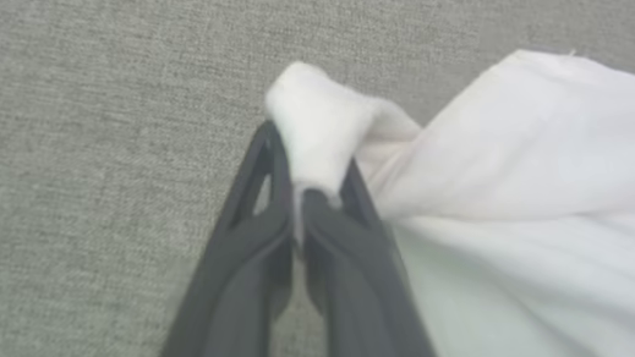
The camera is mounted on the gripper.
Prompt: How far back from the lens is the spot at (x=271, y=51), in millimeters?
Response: 180 mm

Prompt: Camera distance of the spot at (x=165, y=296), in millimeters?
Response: 145 mm

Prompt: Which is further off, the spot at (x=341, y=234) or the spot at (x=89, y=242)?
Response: The spot at (x=89, y=242)

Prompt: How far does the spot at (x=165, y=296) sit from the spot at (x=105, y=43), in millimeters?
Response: 75 mm

